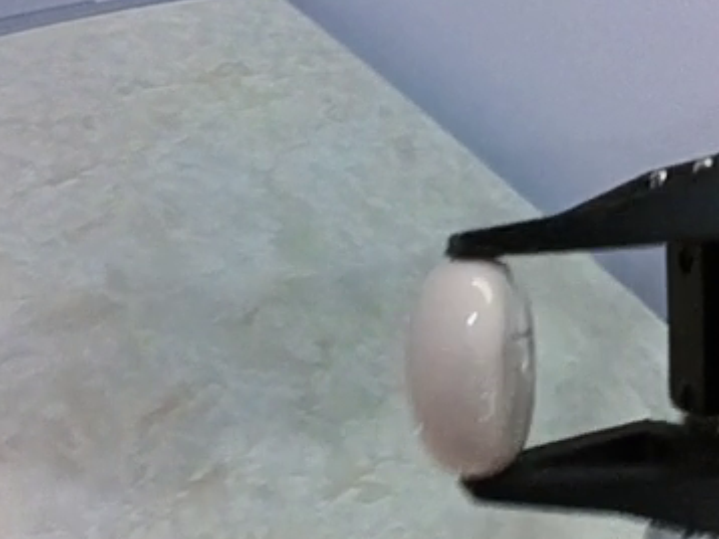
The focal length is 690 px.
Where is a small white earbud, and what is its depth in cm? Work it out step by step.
Position in the image: (470, 344)
Edge pixels: (469, 262), (469, 475)
Span in the image = 475 - 262 = 213 px
Actual span: about 4.4 cm
Depth = focal length * actual span / span in the image = 690 * 4.4 / 213 = 14.3 cm
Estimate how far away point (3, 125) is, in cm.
44.8
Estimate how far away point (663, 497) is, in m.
0.139
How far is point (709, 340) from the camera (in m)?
0.180
